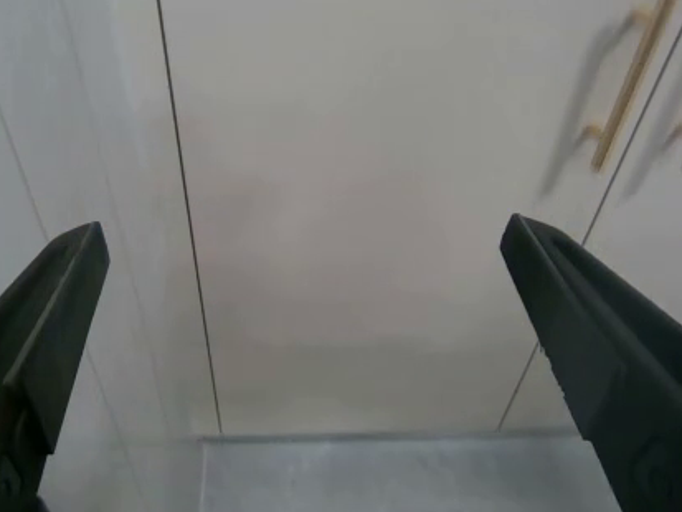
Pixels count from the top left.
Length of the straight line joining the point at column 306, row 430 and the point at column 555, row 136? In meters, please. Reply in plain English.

Estimated: 0.503 metres.

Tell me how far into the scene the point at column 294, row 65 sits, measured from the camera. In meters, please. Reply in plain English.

Maybe 0.405 metres.

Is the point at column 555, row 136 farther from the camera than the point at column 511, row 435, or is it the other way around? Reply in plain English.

I think the point at column 511, row 435.

